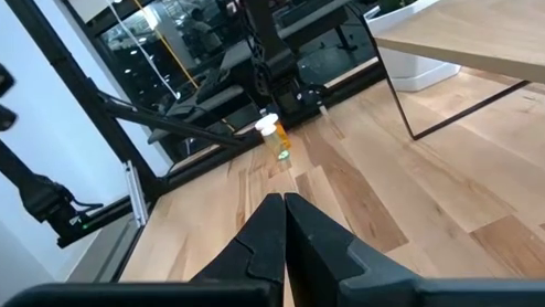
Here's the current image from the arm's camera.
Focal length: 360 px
I'm trying to tell which is farther from the camera, point (538, 260) or point (77, 96).
point (77, 96)

Point (202, 104) — depth, in metres? Roughly is fine. Number only.
1.19

Using depth, how far is point (147, 211) from point (42, 22), in metres? Roughly is fine. Number only.
0.42

distance camera point (147, 211)
Give it in metres. Roughly is fine. Number only.
0.74

For this image, is point (285, 178) less than 1.3 meters away from the camera? Answer yes or no.
Yes.

is point (42, 22) nearer to camera compared to point (109, 219)
Answer yes or no.
Yes.

